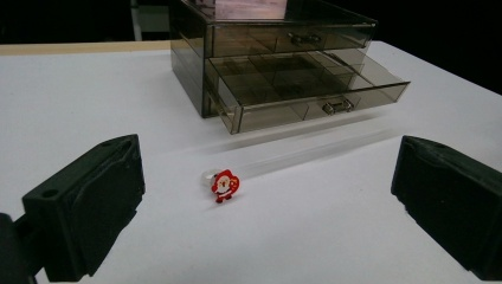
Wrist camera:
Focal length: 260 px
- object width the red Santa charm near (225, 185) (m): 0.022
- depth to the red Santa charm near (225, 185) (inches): 8.0
